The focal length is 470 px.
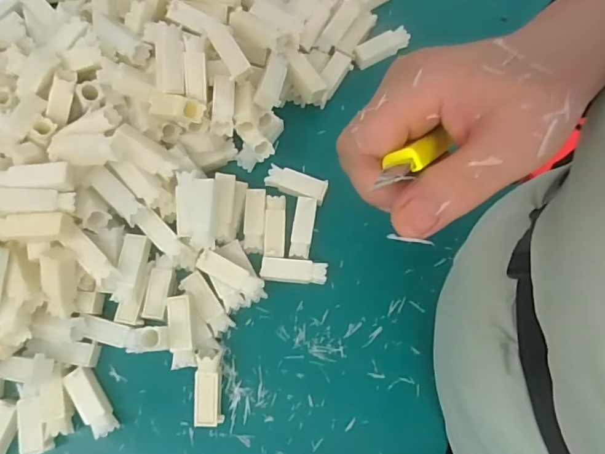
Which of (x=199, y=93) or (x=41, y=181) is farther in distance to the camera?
(x=199, y=93)

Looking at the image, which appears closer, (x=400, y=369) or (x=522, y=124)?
(x=522, y=124)

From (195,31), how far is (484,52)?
35.2 cm

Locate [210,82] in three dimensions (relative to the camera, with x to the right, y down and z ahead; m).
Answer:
(-0.090, -0.141, 0.458)

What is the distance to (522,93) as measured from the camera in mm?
169

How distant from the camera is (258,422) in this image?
1.372 ft

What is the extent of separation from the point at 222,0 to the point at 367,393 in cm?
41.0

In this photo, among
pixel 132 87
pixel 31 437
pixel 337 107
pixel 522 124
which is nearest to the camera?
pixel 522 124

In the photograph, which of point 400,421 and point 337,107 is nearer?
point 400,421

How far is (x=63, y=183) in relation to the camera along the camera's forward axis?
0.402 m

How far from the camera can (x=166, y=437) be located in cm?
41.3

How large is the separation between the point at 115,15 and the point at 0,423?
1.292ft

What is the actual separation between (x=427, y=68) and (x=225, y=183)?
0.953 ft

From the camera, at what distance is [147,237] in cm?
42.9

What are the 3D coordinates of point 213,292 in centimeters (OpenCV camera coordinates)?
(-8.3, 6.1, 43.5)

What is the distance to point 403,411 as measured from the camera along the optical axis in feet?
1.382

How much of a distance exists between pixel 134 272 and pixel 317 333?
17.7 cm

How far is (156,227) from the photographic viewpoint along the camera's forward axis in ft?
1.412

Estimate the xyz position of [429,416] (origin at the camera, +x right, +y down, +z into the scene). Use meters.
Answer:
(0.114, 0.170, 0.420)

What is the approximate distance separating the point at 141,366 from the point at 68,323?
0.074m

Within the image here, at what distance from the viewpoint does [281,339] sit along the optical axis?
44.0 cm

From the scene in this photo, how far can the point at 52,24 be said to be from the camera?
1.601ft

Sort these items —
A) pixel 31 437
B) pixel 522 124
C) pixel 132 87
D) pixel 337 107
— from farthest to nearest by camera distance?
1. pixel 337 107
2. pixel 132 87
3. pixel 31 437
4. pixel 522 124
